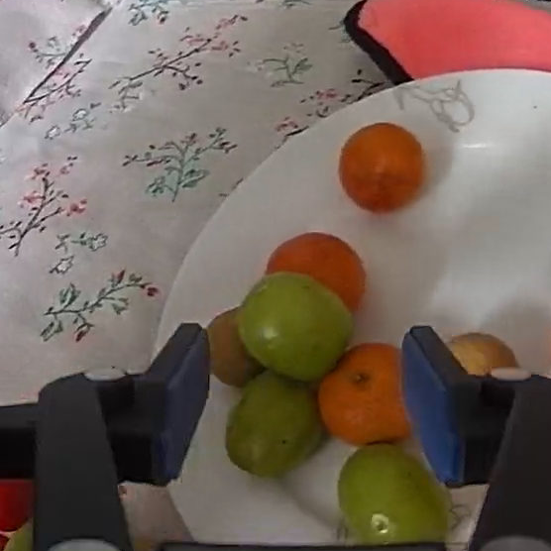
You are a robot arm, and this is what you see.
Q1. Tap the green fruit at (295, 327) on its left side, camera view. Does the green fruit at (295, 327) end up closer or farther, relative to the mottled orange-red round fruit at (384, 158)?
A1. Closer.

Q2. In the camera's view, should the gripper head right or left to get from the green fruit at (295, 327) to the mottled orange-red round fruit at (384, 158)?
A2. Right.

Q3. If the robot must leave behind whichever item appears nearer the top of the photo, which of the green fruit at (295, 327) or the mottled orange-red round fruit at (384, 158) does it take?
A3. The green fruit.

